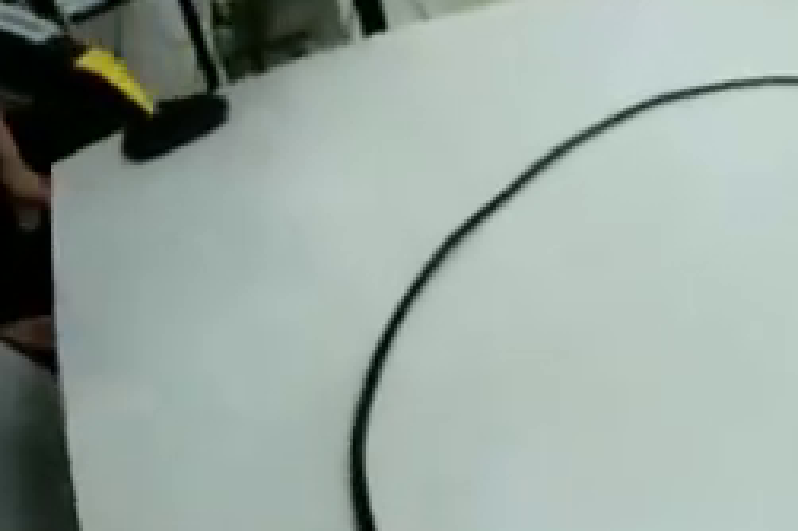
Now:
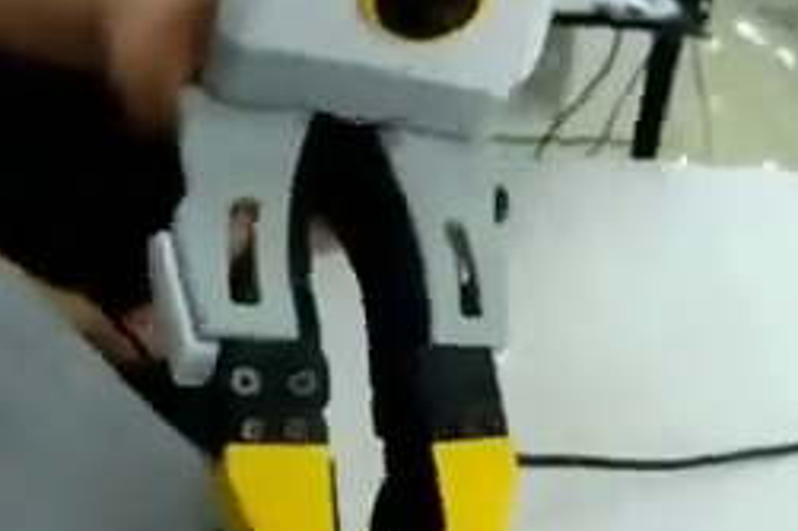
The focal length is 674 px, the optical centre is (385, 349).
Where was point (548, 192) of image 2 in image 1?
[267, 90]
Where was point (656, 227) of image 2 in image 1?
[379, 81]
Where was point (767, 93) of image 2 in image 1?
hidden
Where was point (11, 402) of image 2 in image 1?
out of view
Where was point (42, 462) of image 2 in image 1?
out of view
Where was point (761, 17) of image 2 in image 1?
out of view
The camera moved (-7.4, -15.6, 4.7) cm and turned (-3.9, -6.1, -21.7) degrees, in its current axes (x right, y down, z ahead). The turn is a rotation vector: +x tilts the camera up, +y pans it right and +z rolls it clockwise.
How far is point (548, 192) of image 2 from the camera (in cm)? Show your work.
Match in image 1: (267, 90)
Lens distortion: too large to triangulate
Estimated depth ≈ 52.2 cm
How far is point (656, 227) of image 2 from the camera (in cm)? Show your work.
Match in image 1: (379, 81)
Lens distortion: too large to triangulate
Estimated depth ≈ 49.4 cm
